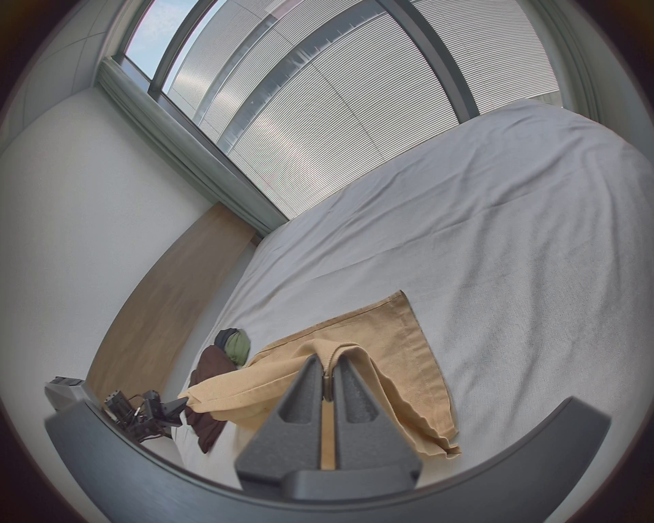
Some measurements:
Find the depth of pixel (359, 196). Measure in cm. No need to be exact. Answer in a sentence. The depth is 73 cm.
Estimate depth: pixel (316, 333). Measure in cm. No need to be exact. Tell me briefly. Roughly 37 cm from the viewpoint.
If I drew a straight line from pixel (288, 283) to pixel (238, 324), how long would it be (cm)? No need to be exact. Tell me briefly. Approximately 30 cm.
As seen in the photo, which lies farther from the camera: pixel (238, 324) or pixel (249, 210)? Tell me briefly. pixel (249, 210)
Of pixel (207, 166) and pixel (220, 348), which has the smaller depth? Tell me briefly. Looks like pixel (220, 348).
How far away does pixel (288, 283) sit from the point where this was shot (cm)? No need to be exact. Tell me briefly. About 61 cm.
